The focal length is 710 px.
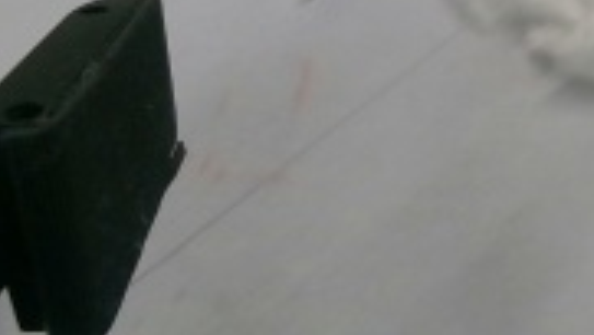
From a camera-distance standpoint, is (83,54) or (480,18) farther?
(480,18)

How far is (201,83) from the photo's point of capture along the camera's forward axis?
22.3 cm

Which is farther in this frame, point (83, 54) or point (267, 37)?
point (267, 37)

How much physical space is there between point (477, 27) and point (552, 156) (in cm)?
5.1

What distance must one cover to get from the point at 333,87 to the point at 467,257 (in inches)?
2.63

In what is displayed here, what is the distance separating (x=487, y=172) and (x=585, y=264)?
0.036 metres

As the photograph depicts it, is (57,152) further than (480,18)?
No

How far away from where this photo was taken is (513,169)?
19.4 centimetres

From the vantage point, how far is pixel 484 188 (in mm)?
192

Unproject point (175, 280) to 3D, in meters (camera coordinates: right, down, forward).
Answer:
(-0.031, 0.029, 0.192)

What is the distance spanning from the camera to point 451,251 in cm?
18.5

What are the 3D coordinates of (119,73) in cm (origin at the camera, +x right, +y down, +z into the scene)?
(-2.2, -1.2, 9.2)

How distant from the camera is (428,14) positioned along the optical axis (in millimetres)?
225

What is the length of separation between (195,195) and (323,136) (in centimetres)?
4.0

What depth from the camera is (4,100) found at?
81 millimetres

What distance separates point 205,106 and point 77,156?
139 mm

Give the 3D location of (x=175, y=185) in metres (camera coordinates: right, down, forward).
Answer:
(-0.033, 0.005, 0.207)

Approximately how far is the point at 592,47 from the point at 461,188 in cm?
5.7

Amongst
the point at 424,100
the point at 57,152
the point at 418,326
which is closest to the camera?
the point at 57,152

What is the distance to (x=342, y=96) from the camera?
0.703 feet

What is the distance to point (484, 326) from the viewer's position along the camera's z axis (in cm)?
17.4

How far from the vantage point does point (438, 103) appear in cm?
20.8

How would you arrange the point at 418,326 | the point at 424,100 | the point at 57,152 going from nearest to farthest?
the point at 57,152, the point at 418,326, the point at 424,100
